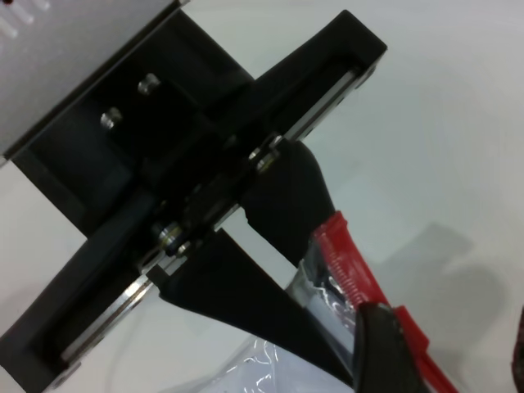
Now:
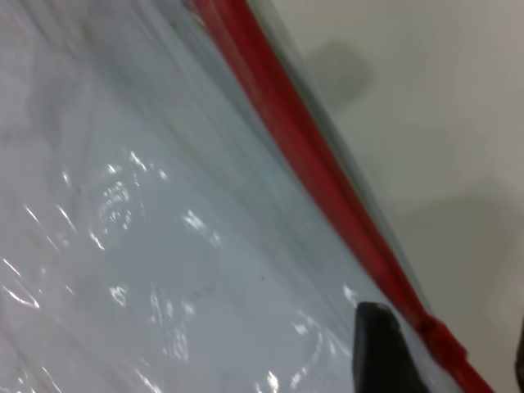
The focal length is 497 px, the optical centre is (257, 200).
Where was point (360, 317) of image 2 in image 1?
on the gripper
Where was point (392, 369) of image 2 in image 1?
on the gripper
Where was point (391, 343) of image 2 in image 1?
on the gripper
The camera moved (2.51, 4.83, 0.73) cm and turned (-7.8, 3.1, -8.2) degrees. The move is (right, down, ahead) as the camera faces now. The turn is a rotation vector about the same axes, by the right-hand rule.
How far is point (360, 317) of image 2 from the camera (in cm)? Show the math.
Match in image 1: it moves with the camera, so can't triangulate
Depth ≈ 11.6 cm
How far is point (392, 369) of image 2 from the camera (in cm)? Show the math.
Match in image 1: it moves with the camera, so can't triangulate
Depth ≈ 9.3 cm
